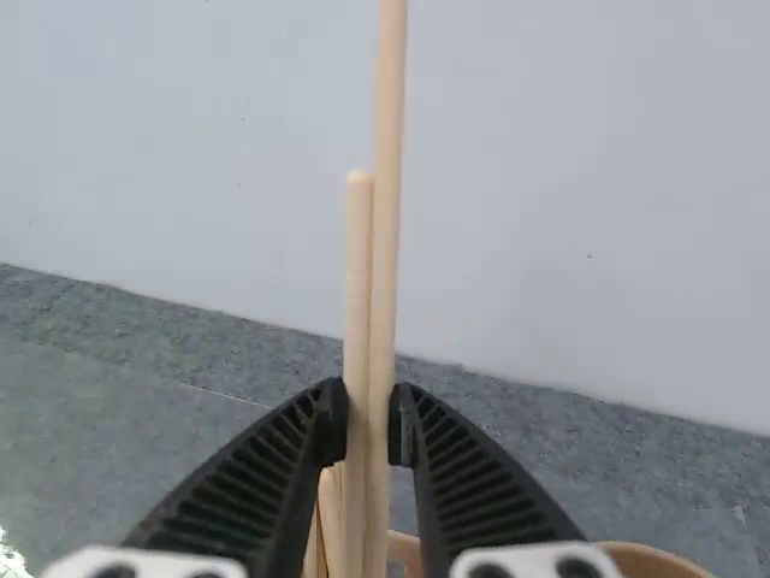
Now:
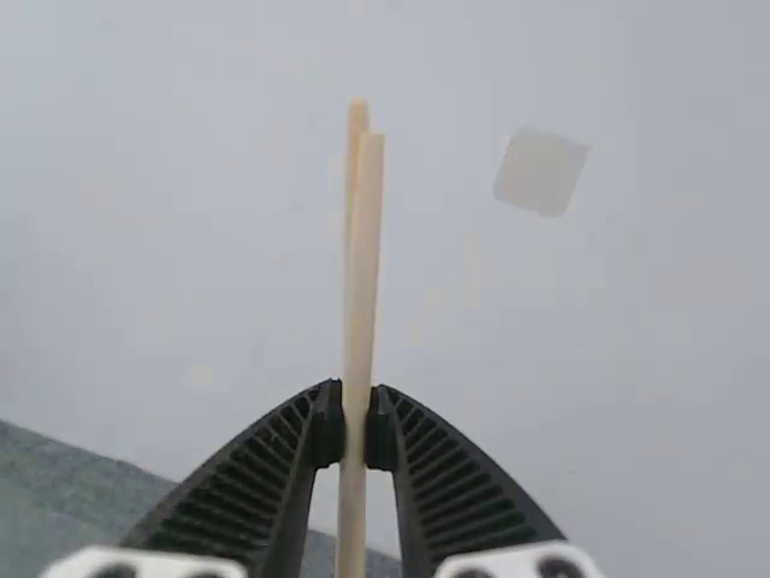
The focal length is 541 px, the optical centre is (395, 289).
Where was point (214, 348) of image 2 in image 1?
[164, 152]
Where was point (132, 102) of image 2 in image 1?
out of view
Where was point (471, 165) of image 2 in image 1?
out of view
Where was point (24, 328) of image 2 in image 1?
out of view
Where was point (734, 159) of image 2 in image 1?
out of view
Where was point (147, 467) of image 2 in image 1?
[132, 288]
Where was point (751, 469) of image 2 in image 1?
out of view
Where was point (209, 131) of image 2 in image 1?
out of view
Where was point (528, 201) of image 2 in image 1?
out of view
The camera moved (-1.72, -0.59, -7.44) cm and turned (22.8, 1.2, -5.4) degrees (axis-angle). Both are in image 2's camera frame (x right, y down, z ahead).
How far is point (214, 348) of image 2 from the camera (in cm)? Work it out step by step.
Match in image 1: (164, 152)
Lens distortion: small
Corrected for the turn = (164, 152) rotated by (-22.8, -1.2, 5.4) degrees = (161, 349)
Disparity in x = 161 - 214 = -53 px
Pixels from centre = 161 - 395 = -234 px
Depth = (focal length * move right - pixels from centre * move ahead) / disparity = (541 * (-1.72) - (-234) * (-7.44)) / (-53) = (-930.52 - 1740.96) / (-53) = -2671.48 / (-53) = 50.4 cm
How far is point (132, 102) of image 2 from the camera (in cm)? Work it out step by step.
Match in image 1: out of view, so can't triangulate
Depth: about 47.0 cm
